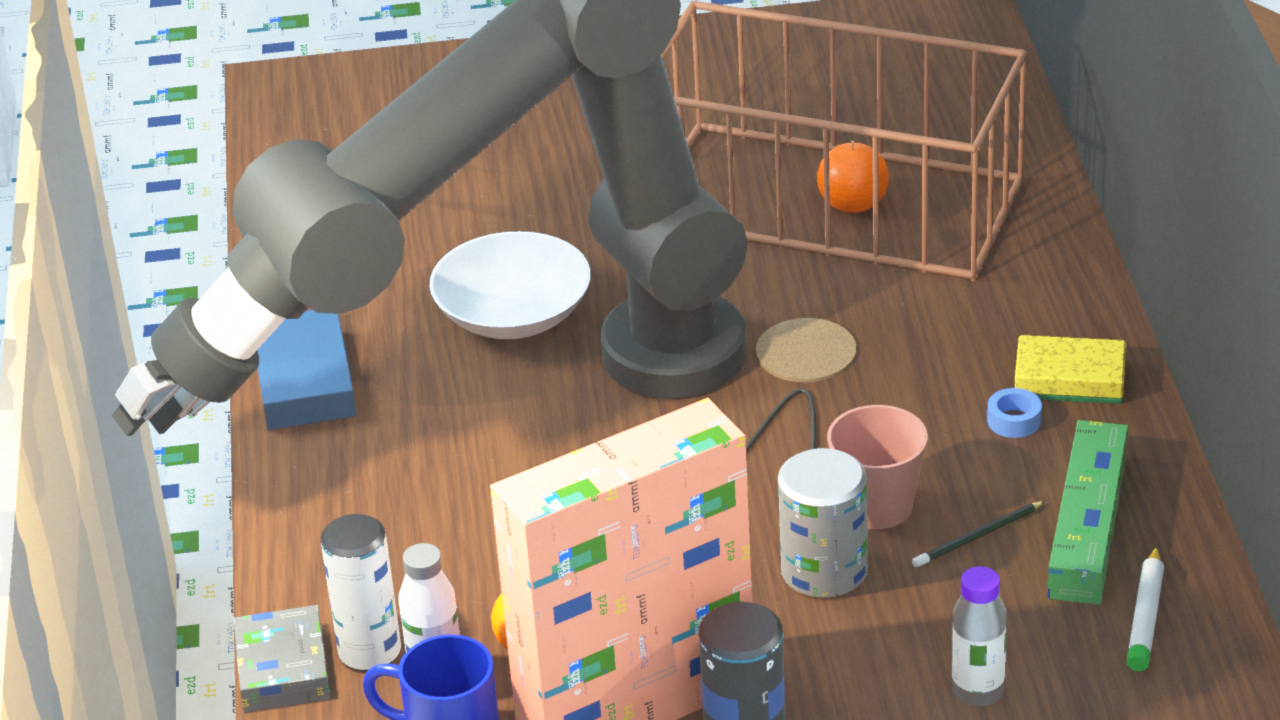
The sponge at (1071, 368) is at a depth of 2.8 meters.
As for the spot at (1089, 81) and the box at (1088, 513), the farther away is the spot at (1089, 81).
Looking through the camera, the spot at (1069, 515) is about 2.6 meters away.
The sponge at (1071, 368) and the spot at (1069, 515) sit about 0.2 meters from each other.
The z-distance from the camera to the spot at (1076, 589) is 2.6 meters.
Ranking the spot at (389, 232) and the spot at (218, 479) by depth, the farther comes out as the spot at (218, 479).
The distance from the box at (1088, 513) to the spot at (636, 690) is 0.4 meters.
